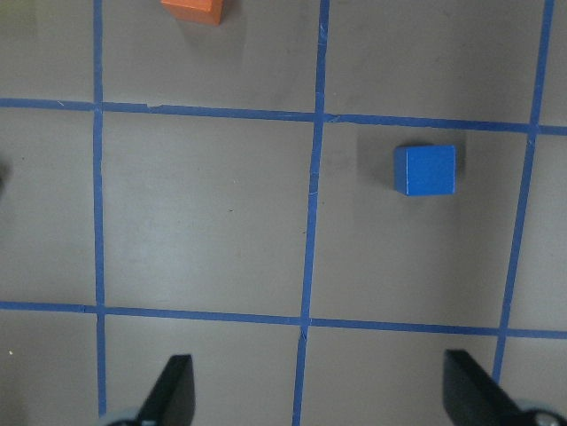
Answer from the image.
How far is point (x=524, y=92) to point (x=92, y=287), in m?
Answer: My estimate is 0.53 meters.
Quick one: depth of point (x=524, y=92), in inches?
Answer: It's 17 inches away.
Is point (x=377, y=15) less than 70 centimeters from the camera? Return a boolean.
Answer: true
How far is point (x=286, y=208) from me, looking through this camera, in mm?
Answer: It's 468 millimeters away.
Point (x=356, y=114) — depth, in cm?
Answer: Approximately 45 centimeters.
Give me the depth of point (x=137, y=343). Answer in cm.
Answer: Its depth is about 50 centimeters.
